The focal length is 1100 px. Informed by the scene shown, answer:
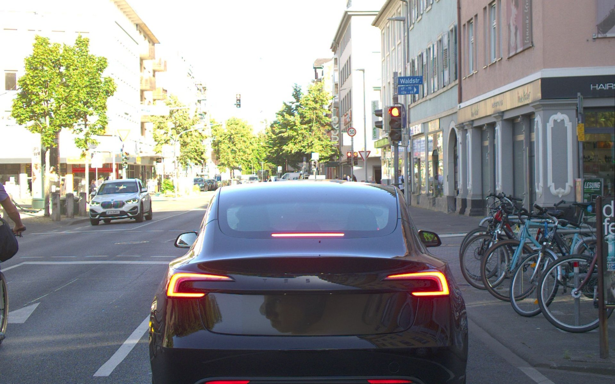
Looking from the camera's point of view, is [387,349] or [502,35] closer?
[387,349]

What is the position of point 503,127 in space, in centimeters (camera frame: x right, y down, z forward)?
(631, -192, 3506)

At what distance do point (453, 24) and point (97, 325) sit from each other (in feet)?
113

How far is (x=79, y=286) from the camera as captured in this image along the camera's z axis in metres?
15.2

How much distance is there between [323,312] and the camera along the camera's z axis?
5.75 meters

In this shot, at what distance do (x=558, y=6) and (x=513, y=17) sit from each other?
488 cm

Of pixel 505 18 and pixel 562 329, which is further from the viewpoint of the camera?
pixel 505 18

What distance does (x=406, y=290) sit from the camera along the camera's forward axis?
19.0 feet

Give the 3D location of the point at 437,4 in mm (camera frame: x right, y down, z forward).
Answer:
(5780, -7970, 47922)

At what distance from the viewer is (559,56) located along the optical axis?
2718 centimetres

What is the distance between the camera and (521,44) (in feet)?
101

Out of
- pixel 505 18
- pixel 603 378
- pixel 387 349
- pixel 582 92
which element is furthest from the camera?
pixel 505 18

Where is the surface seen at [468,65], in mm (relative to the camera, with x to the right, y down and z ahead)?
(5930, -4448, 40001)

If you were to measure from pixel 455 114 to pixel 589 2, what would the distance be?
645 inches

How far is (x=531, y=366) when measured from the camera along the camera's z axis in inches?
345

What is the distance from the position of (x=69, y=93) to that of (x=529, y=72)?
2059 cm

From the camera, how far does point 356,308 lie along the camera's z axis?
5.75 meters

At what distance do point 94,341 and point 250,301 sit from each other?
15.1 feet

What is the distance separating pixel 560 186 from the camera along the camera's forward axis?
2719cm

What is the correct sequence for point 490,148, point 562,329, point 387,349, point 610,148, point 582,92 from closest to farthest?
point 387,349 < point 562,329 < point 582,92 < point 610,148 < point 490,148

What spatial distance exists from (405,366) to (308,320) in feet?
1.88

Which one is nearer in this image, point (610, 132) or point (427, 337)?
point (427, 337)

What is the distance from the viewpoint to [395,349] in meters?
5.67
